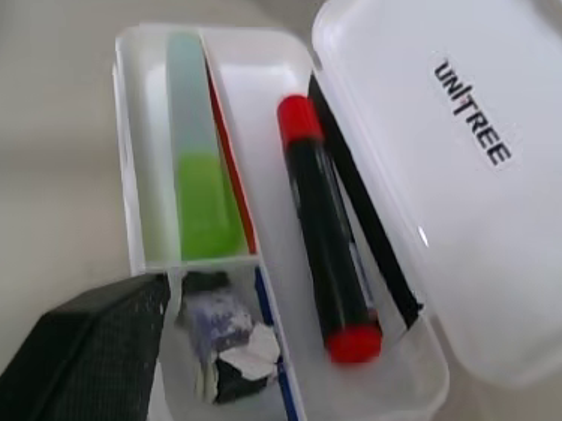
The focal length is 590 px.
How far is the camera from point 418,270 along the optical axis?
18.9 centimetres

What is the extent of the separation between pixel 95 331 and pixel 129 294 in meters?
0.015

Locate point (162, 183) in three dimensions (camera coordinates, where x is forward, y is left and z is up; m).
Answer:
(0.219, 0.043, 0.010)

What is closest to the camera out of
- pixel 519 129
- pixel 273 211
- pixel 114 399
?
pixel 114 399

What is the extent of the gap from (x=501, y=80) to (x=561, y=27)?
0.022m

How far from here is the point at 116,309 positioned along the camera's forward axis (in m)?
0.080

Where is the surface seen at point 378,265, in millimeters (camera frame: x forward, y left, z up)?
(205, -34, -20)

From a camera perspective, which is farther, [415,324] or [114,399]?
[415,324]

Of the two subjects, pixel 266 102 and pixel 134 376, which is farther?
pixel 266 102

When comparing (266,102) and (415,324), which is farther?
(266,102)

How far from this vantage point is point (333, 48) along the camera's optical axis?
24.6cm

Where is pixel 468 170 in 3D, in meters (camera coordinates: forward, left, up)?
(0.182, -0.059, 0.013)

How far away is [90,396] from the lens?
0.069 metres

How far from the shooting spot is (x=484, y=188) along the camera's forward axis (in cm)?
17.6

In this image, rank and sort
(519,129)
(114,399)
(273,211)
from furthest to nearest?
(273,211) → (519,129) → (114,399)

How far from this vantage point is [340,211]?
20.7 cm

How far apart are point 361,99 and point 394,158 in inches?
1.27

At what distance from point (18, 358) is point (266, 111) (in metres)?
0.206

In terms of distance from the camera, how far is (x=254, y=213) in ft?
0.740

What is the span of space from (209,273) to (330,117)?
0.300ft

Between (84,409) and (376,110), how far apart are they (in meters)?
0.173

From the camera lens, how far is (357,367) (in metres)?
0.185

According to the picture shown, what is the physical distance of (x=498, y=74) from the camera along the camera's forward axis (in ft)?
0.597
